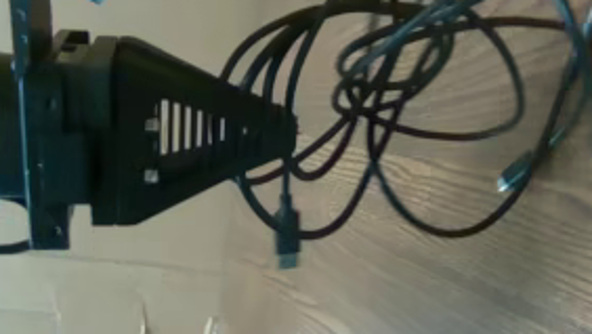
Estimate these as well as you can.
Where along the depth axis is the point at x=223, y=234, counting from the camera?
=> Depth: 1033 millimeters.
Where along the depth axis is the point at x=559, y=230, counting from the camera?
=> Depth: 383 millimeters.
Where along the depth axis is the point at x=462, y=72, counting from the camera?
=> Depth: 498 millimeters.
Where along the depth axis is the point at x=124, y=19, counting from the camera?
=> Depth: 954 millimeters.
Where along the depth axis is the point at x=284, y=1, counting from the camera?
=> Depth: 927 millimeters.
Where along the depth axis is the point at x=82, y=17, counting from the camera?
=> Depth: 936 millimeters.
